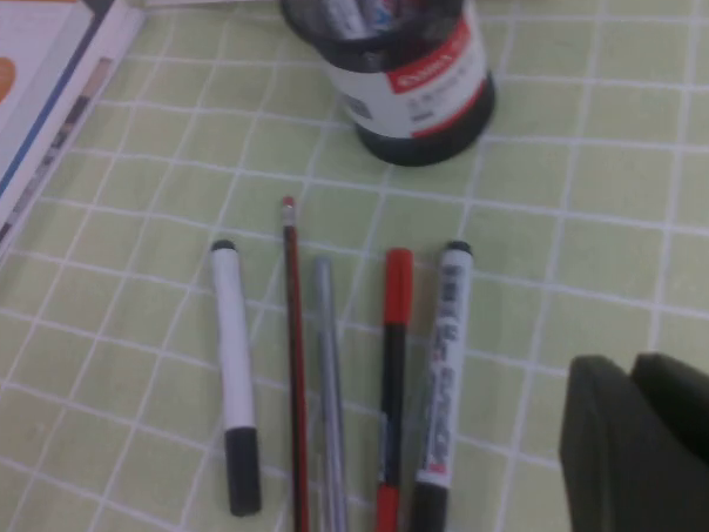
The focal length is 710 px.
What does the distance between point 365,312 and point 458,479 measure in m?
0.10

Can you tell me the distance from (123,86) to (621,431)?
48.4 centimetres

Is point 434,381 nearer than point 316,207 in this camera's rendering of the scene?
Yes

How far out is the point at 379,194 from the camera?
39.6cm

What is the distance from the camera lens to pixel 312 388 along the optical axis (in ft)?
1.17

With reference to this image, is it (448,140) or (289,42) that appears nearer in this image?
(448,140)

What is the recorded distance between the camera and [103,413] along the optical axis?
1.275 feet

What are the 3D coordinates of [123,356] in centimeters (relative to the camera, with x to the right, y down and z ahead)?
(-13.0, 5.1, 40.1)

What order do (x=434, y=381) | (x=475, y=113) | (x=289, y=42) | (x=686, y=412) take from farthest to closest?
(x=289, y=42) > (x=475, y=113) > (x=434, y=381) > (x=686, y=412)

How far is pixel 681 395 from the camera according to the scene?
0.320 ft

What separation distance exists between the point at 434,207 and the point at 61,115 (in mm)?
279

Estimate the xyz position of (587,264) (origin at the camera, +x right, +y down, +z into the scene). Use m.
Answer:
(0.111, -0.001, 0.341)

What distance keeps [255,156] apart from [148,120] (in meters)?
0.10

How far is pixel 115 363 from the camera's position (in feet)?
1.32

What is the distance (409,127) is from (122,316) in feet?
0.65

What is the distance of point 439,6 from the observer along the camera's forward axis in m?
0.32

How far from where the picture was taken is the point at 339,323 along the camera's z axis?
1.208 feet

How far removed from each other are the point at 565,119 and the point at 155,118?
10.47 inches

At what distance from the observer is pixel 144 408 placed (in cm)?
38.2

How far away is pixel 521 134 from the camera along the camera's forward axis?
0.38 metres

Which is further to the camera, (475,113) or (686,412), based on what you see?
(475,113)

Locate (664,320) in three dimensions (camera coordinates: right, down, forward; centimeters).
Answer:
(13.8, 2.4, 31.9)

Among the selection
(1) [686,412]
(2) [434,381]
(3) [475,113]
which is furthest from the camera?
(3) [475,113]
